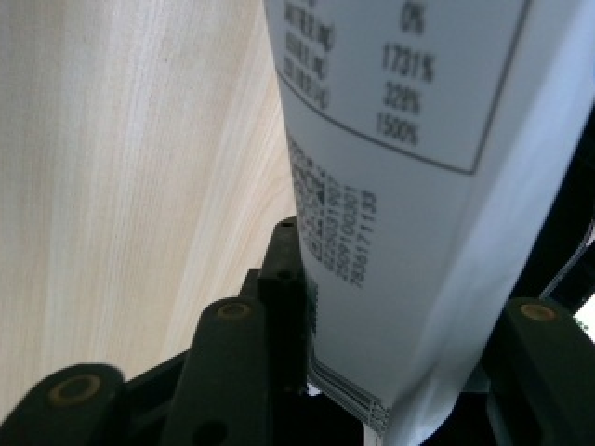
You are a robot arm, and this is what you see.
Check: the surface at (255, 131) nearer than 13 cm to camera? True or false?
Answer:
false
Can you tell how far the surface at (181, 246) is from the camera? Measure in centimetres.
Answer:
26.5 cm
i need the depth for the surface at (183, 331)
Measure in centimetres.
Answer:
32.6 cm
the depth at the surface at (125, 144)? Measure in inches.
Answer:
7.9 in
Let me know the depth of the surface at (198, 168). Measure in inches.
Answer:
9.3 in
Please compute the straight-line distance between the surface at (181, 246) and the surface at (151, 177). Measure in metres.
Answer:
0.060 m
